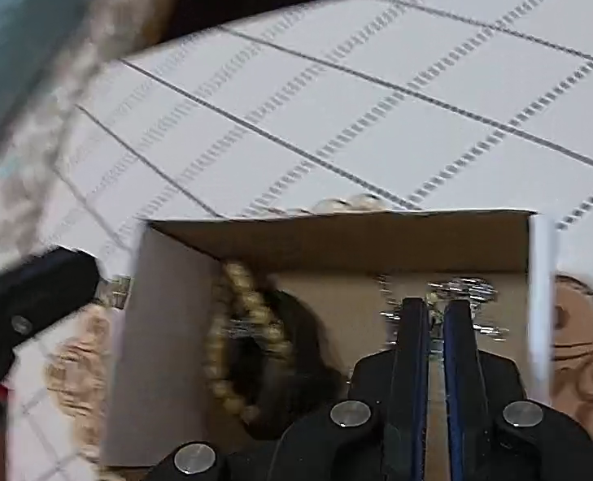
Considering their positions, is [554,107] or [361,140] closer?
[554,107]

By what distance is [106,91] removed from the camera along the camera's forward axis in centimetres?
42.1

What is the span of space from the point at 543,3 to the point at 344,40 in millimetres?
125

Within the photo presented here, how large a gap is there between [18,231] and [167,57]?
22.5cm

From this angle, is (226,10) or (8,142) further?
(226,10)

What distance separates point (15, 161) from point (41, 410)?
24.2 cm

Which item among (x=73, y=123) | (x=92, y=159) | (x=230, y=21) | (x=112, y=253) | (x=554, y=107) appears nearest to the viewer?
(x=554, y=107)

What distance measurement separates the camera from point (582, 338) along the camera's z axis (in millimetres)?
181

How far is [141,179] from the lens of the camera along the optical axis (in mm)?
351

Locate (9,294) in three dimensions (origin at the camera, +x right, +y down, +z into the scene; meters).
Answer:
(-0.089, 0.018, 0.135)

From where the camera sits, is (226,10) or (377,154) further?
(226,10)

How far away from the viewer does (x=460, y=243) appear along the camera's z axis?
0.176 m

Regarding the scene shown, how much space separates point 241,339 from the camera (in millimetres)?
242

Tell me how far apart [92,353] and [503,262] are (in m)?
0.277

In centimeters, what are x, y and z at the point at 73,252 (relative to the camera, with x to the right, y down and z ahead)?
(-8.0, 0.6, 16.6)

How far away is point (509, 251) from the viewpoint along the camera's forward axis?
6.88 inches

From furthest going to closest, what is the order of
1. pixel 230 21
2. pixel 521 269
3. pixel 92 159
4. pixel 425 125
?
1. pixel 230 21
2. pixel 92 159
3. pixel 425 125
4. pixel 521 269

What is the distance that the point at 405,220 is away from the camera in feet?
0.541

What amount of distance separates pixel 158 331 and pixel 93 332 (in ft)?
0.417

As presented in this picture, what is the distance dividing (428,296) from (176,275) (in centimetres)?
12.2

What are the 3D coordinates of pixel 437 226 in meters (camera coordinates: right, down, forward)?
(0.047, -0.005, 0.165)

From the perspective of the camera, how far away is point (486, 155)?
226 millimetres

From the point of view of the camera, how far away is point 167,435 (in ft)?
0.763
